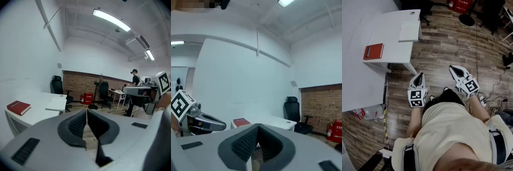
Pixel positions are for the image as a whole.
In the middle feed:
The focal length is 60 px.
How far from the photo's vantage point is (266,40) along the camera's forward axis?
1.49 metres

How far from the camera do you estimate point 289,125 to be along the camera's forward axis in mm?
681

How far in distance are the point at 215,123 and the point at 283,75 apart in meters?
1.78

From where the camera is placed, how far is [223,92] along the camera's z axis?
875 millimetres

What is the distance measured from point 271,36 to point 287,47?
2.449ft

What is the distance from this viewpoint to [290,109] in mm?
1424

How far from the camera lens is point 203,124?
13.3 cm

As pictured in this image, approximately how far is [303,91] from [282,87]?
2.652ft

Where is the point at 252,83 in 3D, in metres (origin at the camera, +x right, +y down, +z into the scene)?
(-0.076, -0.039, 1.145)

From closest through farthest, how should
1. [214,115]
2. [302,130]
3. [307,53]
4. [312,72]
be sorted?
[214,115]
[302,130]
[312,72]
[307,53]

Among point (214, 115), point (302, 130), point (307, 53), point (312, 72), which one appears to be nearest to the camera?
point (214, 115)

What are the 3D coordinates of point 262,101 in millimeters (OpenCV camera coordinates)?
(105, 297, 1187)

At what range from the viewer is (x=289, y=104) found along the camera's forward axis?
148.0 centimetres

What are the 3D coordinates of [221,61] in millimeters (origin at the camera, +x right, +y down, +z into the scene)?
(-549, -383, 929)

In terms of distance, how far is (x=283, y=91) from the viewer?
1566 mm

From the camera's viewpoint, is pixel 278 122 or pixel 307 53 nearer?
pixel 278 122

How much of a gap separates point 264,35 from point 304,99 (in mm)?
2143

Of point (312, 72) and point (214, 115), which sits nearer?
point (214, 115)

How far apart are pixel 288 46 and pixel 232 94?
2507 mm

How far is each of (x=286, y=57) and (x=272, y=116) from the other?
1.77 m

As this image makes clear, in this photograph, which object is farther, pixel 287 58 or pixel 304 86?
pixel 287 58

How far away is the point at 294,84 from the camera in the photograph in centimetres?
178.5

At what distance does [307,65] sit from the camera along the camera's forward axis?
1.58 metres
